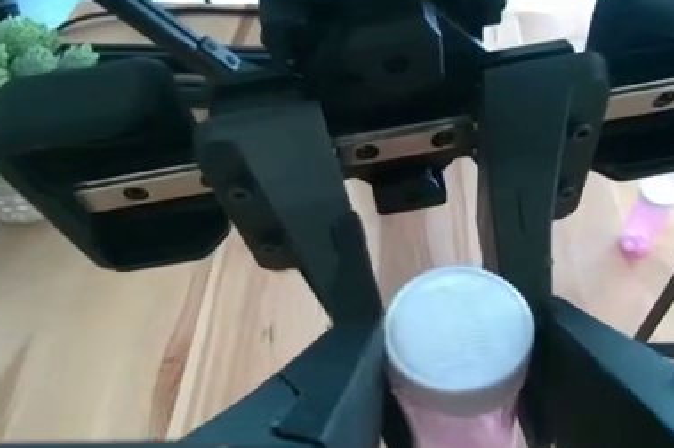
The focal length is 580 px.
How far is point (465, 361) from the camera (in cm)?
9.4
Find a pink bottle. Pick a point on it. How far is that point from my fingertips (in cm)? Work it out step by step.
Where the fingertips would meet: pixel (469, 322), depth ~ 10.9 cm
Pink bottle: pixel (457, 319), depth ~ 9.9 cm
Forward = object depth - fingertip depth = 9.9 - 10.9 = -1.0 cm
Right of the fingertips ~ -0.3 cm
Down from the fingertips ~ -0.2 cm
Straight-line distance = sqrt(forward**2 + right**2 + down**2) = sqrt((-1.0)**2 + (-0.3)**2 + (-0.2)**2) = 1.1 cm
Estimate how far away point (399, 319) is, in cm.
9.9
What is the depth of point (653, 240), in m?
0.421
